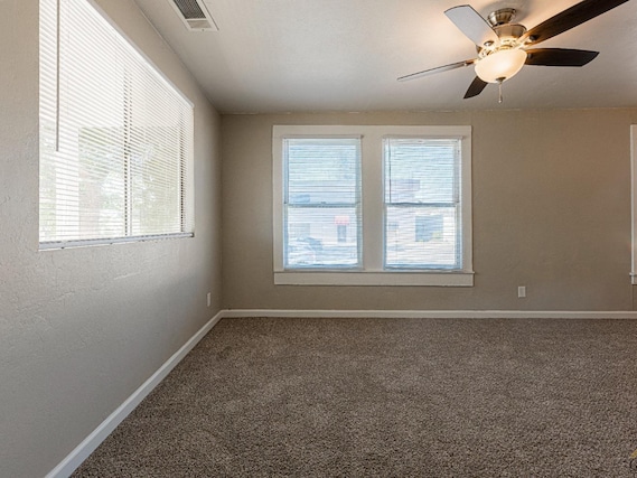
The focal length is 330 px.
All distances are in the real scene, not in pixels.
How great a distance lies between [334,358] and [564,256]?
2.96 m

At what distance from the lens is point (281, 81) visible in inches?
117

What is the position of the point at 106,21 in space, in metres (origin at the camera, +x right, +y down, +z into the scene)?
(-1.08, -1.11, 1.70)

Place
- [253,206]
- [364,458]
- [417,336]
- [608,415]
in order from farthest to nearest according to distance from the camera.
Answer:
[253,206] > [417,336] > [608,415] > [364,458]

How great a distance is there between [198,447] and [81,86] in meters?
1.80

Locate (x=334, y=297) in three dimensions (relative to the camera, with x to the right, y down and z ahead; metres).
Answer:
(0.18, 0.68, 3.84)

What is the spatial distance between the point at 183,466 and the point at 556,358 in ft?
8.98

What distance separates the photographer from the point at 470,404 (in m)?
1.94

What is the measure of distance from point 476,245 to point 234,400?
119 inches

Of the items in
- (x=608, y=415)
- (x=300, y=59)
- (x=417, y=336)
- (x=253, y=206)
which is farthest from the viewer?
(x=253, y=206)

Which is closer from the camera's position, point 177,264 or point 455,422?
point 455,422

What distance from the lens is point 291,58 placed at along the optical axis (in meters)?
2.56

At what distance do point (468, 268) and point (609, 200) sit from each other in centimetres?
173

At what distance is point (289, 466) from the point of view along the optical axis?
4.81 ft

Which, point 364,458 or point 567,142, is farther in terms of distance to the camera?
point 567,142

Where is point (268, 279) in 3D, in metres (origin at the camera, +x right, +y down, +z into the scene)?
(-0.59, 0.47, 3.86)

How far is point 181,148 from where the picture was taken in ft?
9.03

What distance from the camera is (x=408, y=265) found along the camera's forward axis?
149 inches

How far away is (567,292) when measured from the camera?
3705mm

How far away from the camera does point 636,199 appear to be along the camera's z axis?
11.9 ft

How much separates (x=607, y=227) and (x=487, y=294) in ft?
4.99

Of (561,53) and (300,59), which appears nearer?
(561,53)

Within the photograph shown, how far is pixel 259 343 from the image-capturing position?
3009 mm
